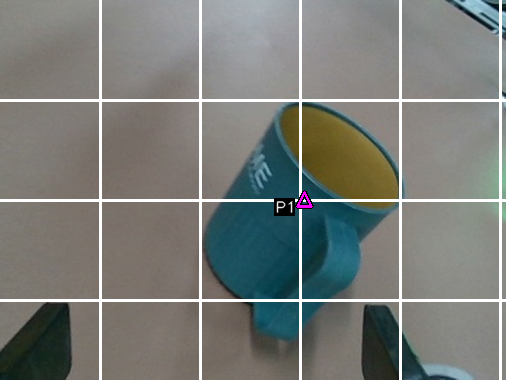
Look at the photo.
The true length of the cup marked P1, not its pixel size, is 11.9cm.
